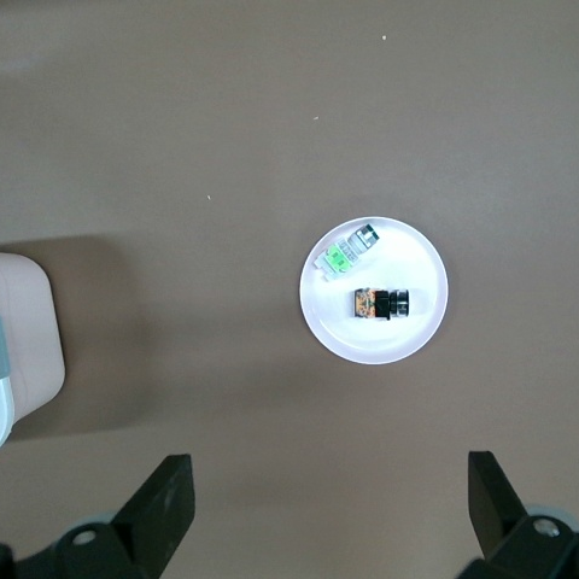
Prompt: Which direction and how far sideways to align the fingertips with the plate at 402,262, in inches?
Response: right by 2.7

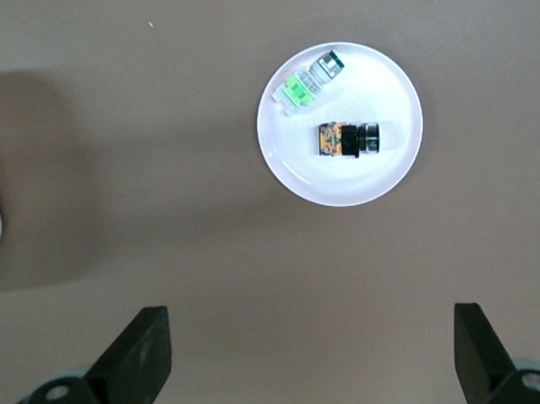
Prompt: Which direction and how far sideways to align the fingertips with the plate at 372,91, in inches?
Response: right by 1.9

